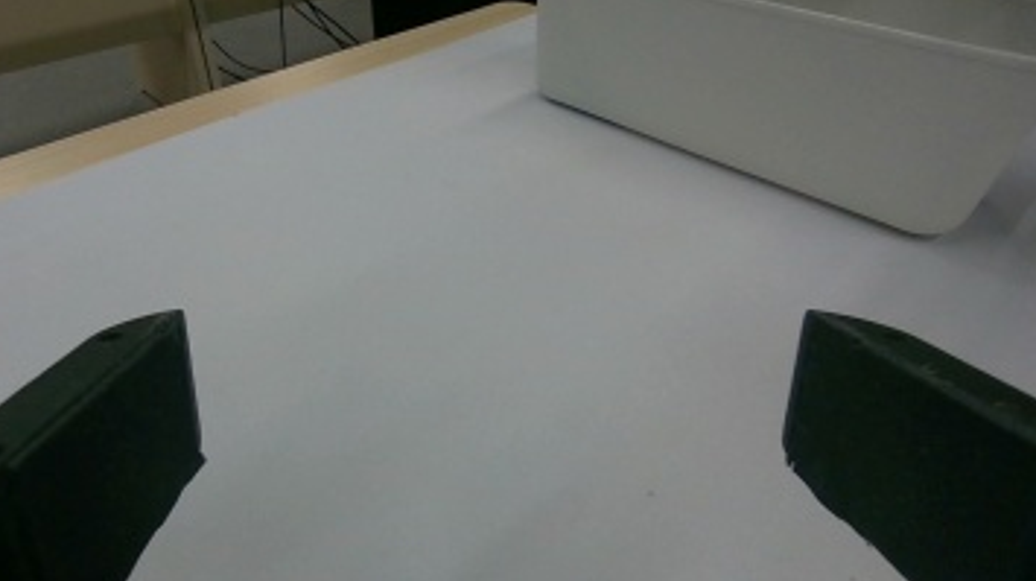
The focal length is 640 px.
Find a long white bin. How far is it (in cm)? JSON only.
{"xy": [859, 83], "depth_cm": 30.3}
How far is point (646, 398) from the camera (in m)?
0.247
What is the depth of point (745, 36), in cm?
33.0
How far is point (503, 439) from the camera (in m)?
0.232
